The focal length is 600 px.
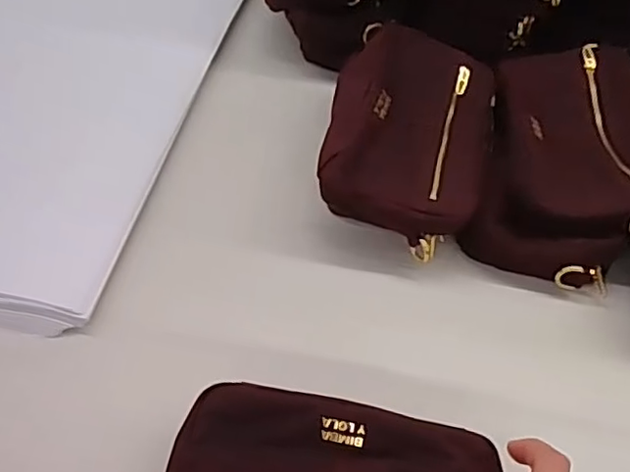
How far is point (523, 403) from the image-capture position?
0.49 metres

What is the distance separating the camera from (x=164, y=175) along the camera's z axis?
0.56 m

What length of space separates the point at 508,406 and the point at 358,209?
0.671 ft

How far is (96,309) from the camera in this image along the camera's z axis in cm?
45.8

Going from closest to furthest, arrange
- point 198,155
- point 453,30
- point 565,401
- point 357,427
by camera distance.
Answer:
point 357,427 → point 565,401 → point 198,155 → point 453,30

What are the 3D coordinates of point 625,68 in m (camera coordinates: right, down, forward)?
(0.274, -0.145, 0.574)

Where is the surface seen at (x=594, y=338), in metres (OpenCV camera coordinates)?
(0.219, 0.083, 0.480)

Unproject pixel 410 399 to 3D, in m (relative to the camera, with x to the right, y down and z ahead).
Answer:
(0.082, 0.142, 0.509)

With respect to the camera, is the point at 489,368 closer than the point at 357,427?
No

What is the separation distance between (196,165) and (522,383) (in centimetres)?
35.1

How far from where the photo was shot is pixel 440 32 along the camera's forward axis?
0.67m

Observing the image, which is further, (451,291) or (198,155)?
(198,155)

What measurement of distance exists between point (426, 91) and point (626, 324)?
9.88 inches

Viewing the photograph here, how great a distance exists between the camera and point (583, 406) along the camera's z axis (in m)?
0.47

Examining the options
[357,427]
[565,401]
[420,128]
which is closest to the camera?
[357,427]

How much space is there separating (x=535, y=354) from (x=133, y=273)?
337 millimetres

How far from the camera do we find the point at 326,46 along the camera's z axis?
2.313ft

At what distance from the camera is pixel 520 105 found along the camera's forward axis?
0.56 m

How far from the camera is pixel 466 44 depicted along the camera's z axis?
669 millimetres

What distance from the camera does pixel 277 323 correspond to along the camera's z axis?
0.51 meters

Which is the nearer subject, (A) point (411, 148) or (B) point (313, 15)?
(A) point (411, 148)

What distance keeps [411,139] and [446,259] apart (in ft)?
0.35

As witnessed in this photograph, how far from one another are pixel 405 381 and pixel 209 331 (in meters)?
0.17
